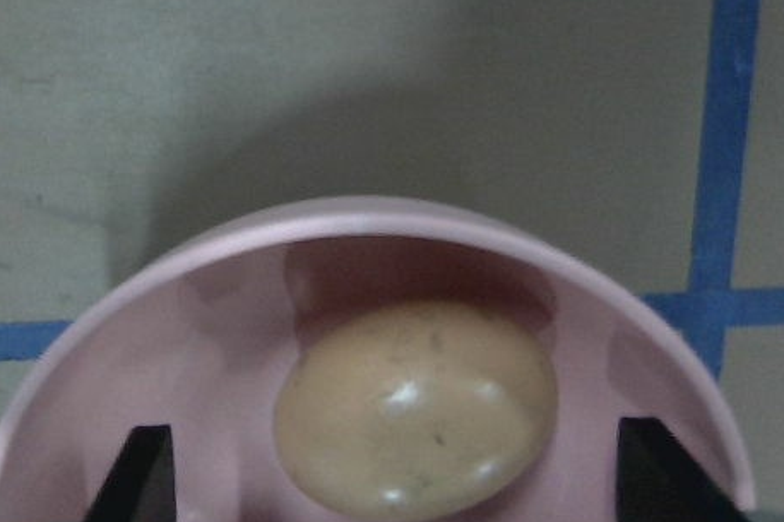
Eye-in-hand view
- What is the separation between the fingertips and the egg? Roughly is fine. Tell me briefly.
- It measures 1 centimeter.
